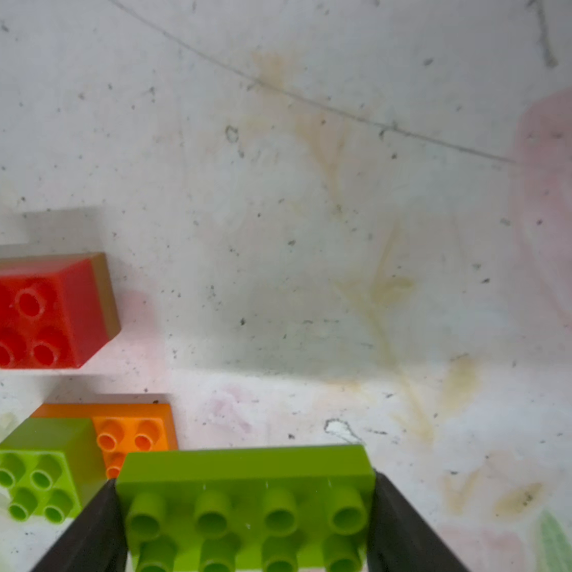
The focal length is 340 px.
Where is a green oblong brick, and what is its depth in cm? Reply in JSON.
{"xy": [244, 522], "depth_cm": 8.6}
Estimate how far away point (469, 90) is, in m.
0.099
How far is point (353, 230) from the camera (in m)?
0.116
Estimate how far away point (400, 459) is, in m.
0.141
